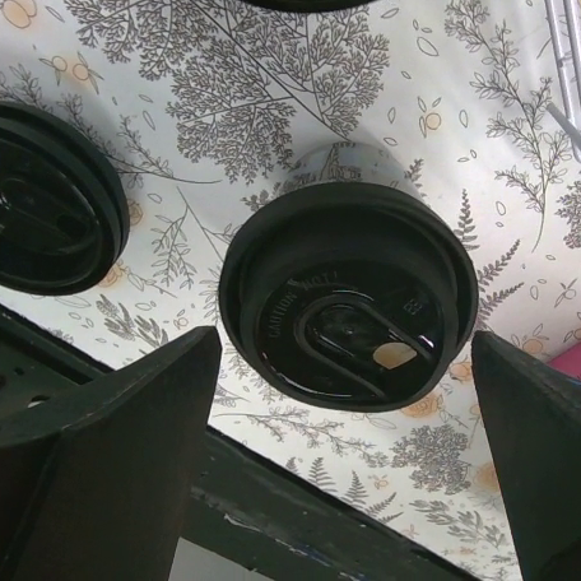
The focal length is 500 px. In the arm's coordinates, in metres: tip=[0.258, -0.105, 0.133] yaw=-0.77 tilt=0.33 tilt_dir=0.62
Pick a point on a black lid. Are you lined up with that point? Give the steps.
Black lid: at (40, 210)
Spot straight below the gripper: (342, 324)
Gap right in the picture ≈ -0.137 m
Gap up in the picture ≈ -0.001 m
Picture right, in the arm's axes = (cos(yaw), sin(yaw)) = (cos(-0.77), sin(-0.77)) = (0.718, -0.696)
Picture up, in the arm's axes = (-sin(yaw), cos(yaw)) = (0.696, 0.718)
Move = gap right × picture right + gap up × picture up = -0.137 × (0.718, -0.696) + (-0.001) × (0.696, 0.718) = (-0.099, 0.095) m
Target = tip + move = (0.258, -0.105) + (-0.099, 0.095) = (0.159, -0.010) m
Length of the move = √((-0.099)² + 0.095²) = 0.137 m
Lined up (within 0.02 m)? 0.137 ≥ 0.02, so no
